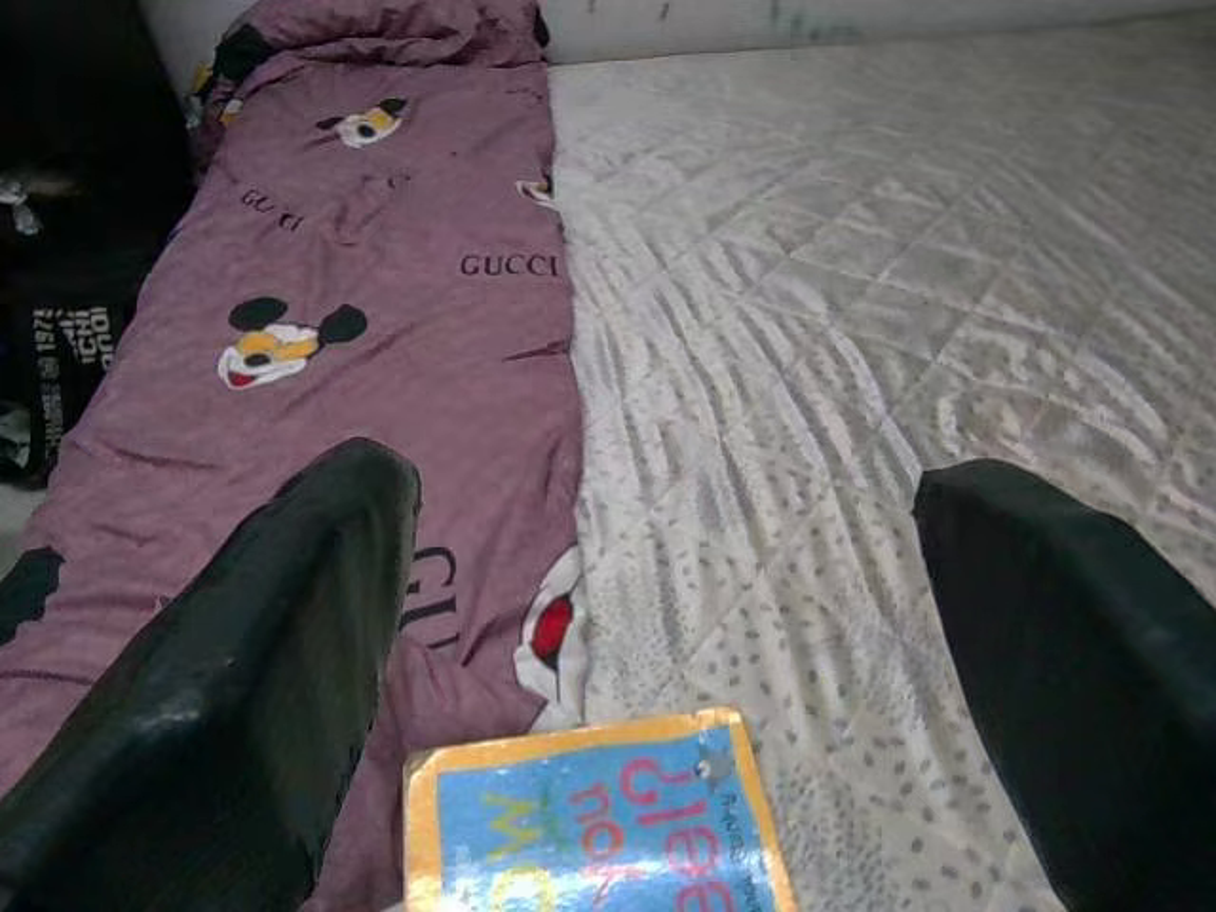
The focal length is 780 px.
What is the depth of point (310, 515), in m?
0.073
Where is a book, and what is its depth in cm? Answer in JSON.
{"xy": [631, 816], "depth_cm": 39.4}
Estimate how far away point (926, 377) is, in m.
0.657
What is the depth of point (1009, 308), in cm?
72.5
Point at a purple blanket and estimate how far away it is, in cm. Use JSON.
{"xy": [361, 274], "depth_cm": 77.3}
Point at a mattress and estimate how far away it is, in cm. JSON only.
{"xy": [863, 266], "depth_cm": 78.4}
